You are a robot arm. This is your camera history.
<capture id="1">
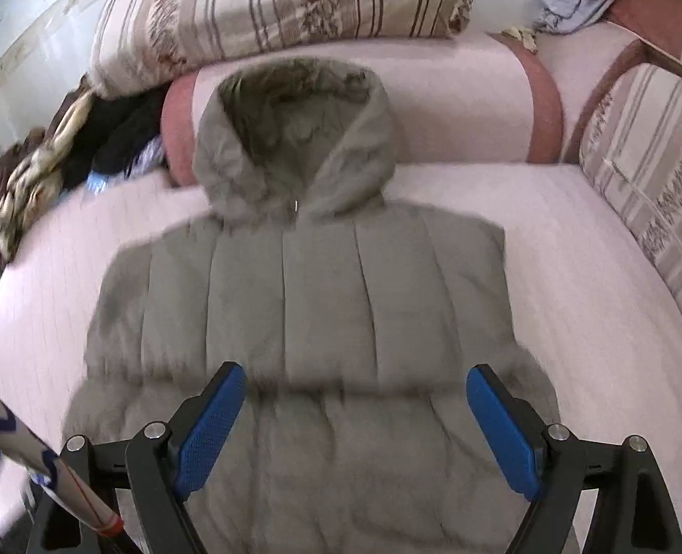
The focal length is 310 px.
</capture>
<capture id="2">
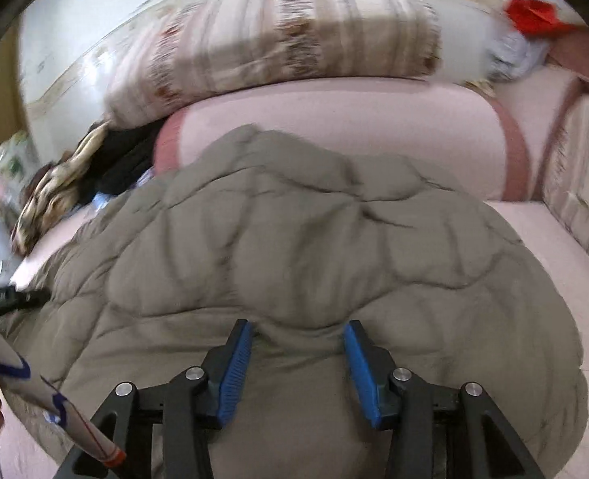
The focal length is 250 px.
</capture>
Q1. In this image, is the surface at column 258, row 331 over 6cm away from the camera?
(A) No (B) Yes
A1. B

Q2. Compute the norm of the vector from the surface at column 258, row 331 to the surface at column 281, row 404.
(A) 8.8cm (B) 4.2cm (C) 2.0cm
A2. B

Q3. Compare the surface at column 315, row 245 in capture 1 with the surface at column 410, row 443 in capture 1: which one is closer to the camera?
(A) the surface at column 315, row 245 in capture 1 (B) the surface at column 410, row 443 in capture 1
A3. B

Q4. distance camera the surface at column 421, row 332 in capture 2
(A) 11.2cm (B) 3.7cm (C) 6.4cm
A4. A

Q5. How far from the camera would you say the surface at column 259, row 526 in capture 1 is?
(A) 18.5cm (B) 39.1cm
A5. A

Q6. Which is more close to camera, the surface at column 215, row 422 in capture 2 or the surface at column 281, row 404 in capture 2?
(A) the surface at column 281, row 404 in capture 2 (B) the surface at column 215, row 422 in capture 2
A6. B

